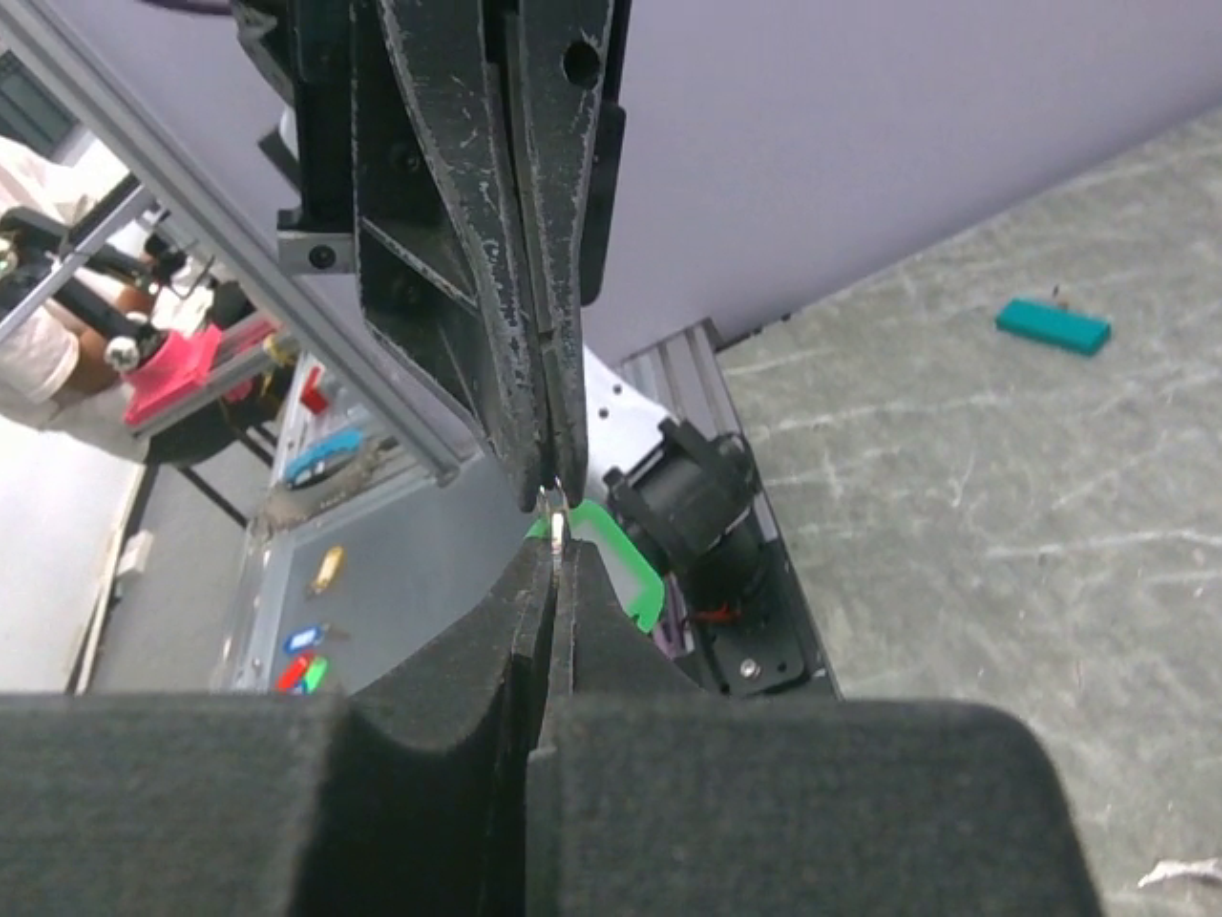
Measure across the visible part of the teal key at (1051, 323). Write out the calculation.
True span ≈ 7.6 cm
Edges: (1001, 309), (1106, 340)
Span in the image = sqrt((1106 - 1001)^2 + (340 - 309)^2) = 109 px
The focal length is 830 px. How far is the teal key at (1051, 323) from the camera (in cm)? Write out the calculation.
Distance from the camera = focal length * true span / span in the image = 830 * 7.6 / 109 = 57.9 cm
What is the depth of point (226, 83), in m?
0.603
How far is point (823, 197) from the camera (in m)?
0.734
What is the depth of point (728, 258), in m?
0.768
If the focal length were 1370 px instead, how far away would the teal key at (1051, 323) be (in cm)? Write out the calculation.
Distance from the camera = focal length * true span / span in the image = 1370 * 7.6 / 109 = 95.5 cm
